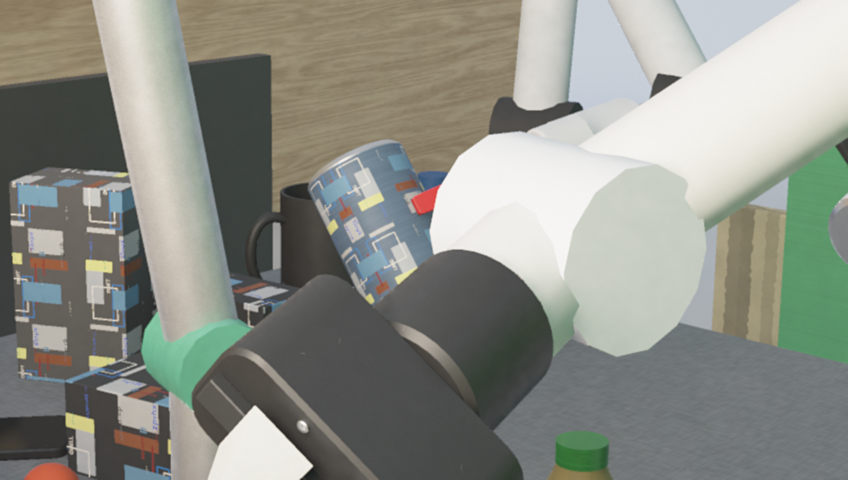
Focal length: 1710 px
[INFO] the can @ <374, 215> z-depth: 117.3 centimeters
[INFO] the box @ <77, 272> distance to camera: 135.4 centimeters
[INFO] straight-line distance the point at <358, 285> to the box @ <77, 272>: 28.2 centimeters
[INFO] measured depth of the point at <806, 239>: 321.8 centimeters
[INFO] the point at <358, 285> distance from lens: 118.9 centimeters
